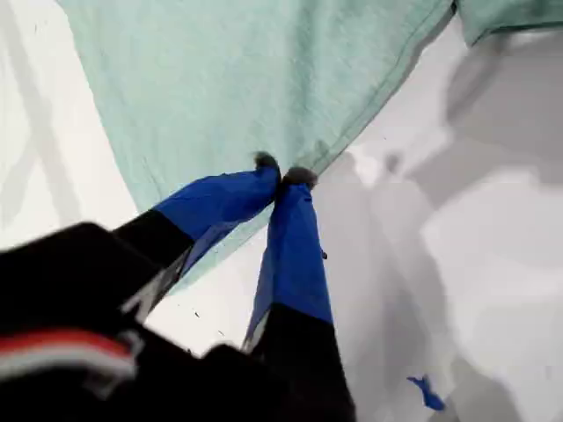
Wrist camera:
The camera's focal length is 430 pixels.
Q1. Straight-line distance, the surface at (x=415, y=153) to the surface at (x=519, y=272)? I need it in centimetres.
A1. 5.3 cm

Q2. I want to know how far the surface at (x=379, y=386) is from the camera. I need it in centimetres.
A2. 17.5 cm

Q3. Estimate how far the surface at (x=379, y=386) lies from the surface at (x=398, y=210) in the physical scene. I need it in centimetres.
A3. 7.2 cm

